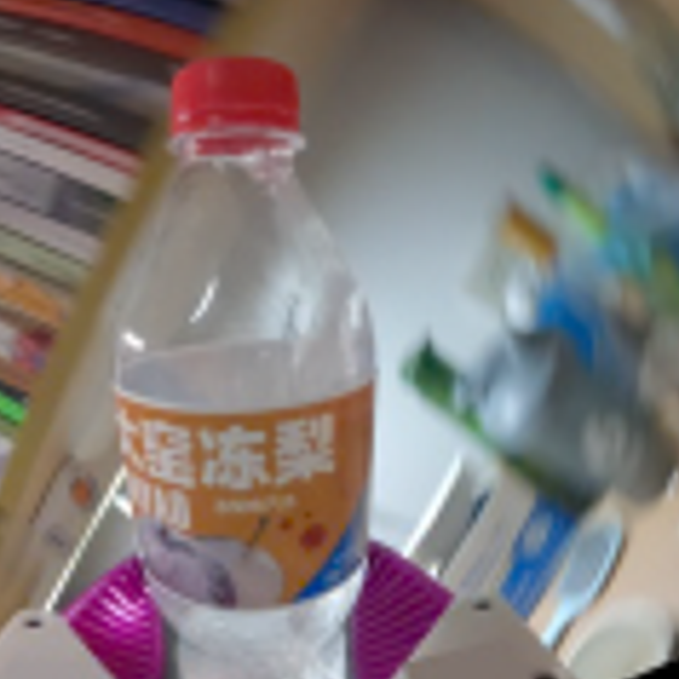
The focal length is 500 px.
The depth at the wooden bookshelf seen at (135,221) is 236 mm.
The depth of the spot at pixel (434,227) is 623 mm.
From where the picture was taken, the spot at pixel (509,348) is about 363 mm away.
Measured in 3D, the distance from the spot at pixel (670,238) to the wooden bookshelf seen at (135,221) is 443 mm.
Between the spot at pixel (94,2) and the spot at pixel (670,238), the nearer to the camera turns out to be the spot at pixel (94,2).
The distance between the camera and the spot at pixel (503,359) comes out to 365 mm.
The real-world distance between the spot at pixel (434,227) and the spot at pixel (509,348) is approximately 299 mm.
